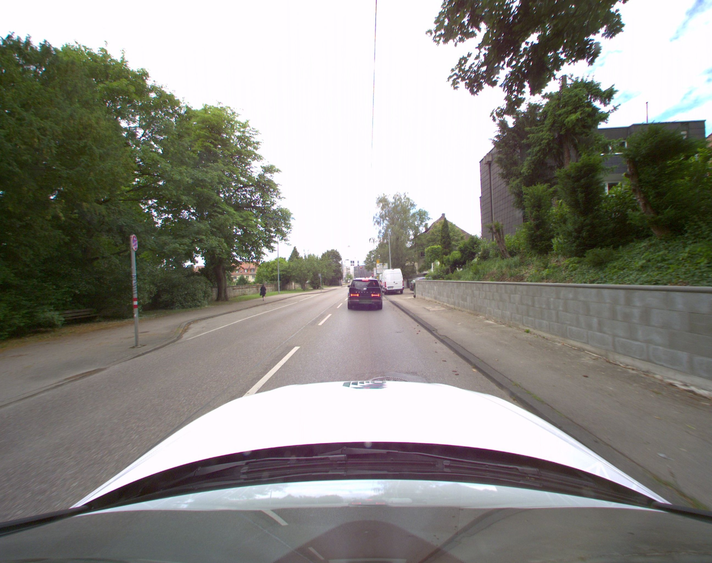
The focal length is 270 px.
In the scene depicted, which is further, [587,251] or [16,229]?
[16,229]

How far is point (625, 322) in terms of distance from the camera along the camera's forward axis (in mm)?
4108

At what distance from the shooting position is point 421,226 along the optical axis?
4595 cm

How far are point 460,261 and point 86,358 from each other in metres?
17.4

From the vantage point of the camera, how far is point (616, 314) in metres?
4.26

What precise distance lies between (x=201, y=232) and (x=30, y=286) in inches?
292

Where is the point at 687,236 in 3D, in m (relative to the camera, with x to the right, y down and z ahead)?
(6.86, -0.91, 5.59)

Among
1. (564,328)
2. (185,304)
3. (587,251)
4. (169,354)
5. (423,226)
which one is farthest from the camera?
(423,226)

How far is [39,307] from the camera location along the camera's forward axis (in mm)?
9626

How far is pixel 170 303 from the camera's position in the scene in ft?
58.6

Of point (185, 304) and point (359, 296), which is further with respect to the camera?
point (185, 304)

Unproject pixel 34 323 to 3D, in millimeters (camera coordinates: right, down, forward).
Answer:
(-12434, 1644, 10153)

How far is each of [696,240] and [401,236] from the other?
35.2 metres

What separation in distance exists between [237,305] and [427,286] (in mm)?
14257

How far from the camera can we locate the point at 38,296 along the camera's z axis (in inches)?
397

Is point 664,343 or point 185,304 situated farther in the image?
point 185,304

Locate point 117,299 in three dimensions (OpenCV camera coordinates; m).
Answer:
(-12.29, 0.99, 13.43)

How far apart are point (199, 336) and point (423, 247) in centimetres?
4149

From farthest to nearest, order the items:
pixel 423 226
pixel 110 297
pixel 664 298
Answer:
pixel 423 226, pixel 110 297, pixel 664 298

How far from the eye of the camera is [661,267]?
214 inches

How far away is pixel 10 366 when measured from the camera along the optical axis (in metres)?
5.63

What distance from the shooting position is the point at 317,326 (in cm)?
885

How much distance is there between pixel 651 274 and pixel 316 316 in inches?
393
